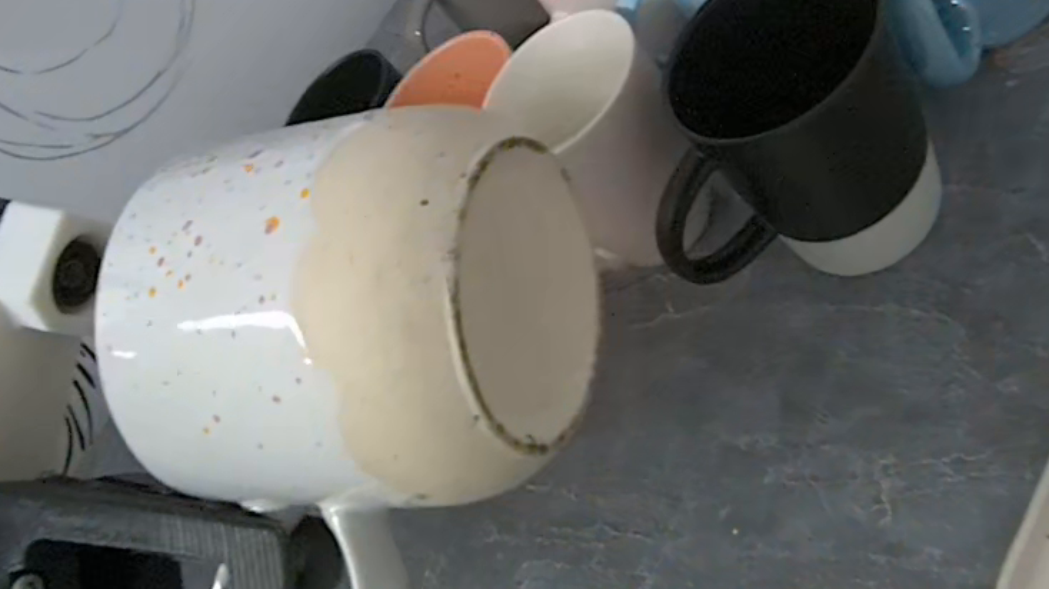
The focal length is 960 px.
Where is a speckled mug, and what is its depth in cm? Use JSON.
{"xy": [356, 305], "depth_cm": 18.9}
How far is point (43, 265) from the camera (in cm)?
25.9
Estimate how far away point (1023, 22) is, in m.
0.409
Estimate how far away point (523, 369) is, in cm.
20.9
